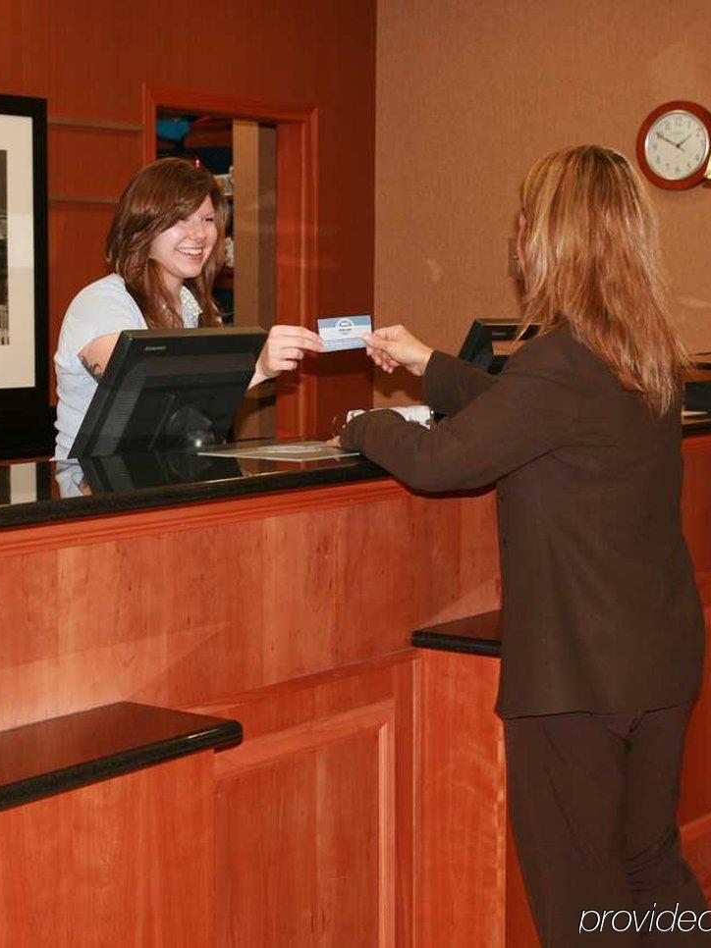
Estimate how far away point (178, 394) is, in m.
3.150
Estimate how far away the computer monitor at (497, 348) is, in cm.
370.9
